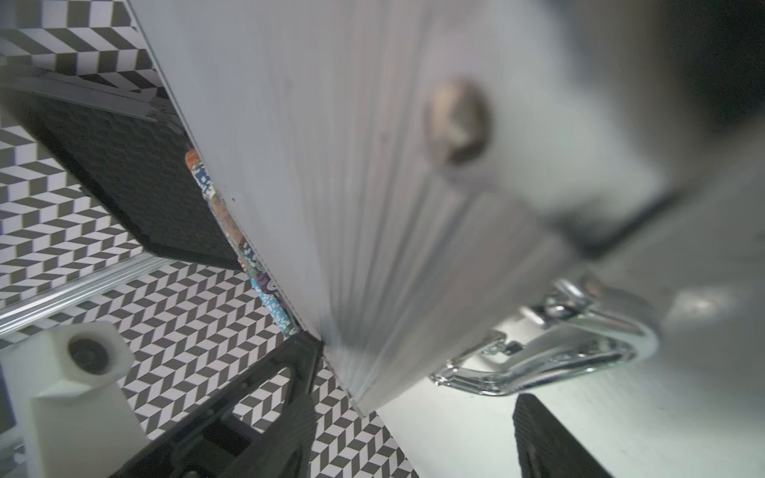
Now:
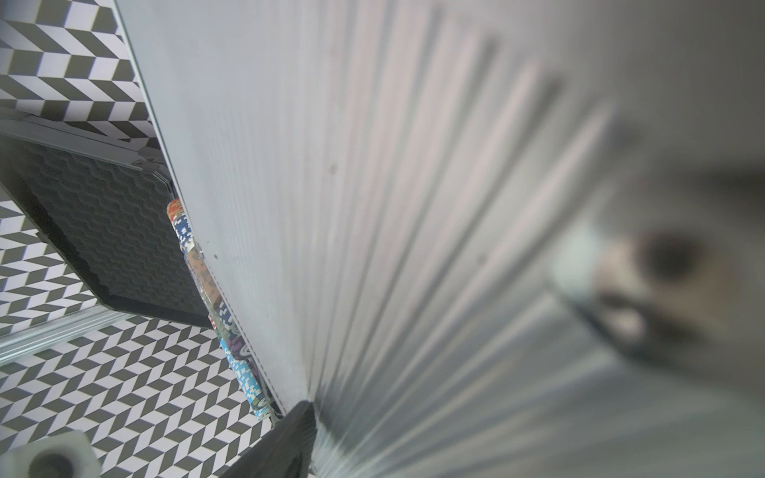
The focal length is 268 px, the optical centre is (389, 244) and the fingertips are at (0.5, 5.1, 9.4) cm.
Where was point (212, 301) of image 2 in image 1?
[237, 242]
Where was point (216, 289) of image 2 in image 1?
[239, 232]
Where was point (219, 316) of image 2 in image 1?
[245, 255]
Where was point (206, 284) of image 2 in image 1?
[230, 227]
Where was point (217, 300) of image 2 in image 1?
[241, 241]
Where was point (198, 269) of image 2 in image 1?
[221, 214]
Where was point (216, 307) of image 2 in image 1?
[241, 248]
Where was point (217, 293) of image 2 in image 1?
[240, 235]
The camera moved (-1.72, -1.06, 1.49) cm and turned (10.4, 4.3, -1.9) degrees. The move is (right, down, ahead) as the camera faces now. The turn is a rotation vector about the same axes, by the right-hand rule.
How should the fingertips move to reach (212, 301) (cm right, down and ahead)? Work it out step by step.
Match in image 1: (237, 242)
Lens distortion: small, but non-square pixels can throw off triangulation
Estimated depth ≈ 25.3 cm
Right of the camera ≈ -16.8 cm
Down from the camera ≈ 5.0 cm
From the fingertips = (right, down, depth) - fingertips = (-16.8, 5.0, 25.3) - (0.5, 5.1, 9.4) = (-17.3, -0.1, 15.9) cm
Between the fingers? no
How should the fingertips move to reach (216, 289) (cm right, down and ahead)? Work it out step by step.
Match in image 1: (239, 232)
Lens distortion: small, but non-square pixels can throw off triangulation
Estimated depth ≈ 25.2 cm
Right of the camera ≈ -16.3 cm
Down from the camera ≈ 4.0 cm
From the fingertips = (right, down, depth) - fingertips = (-16.3, 4.0, 25.2) - (0.5, 5.1, 9.4) = (-16.8, -1.1, 15.8) cm
Between the fingers? no
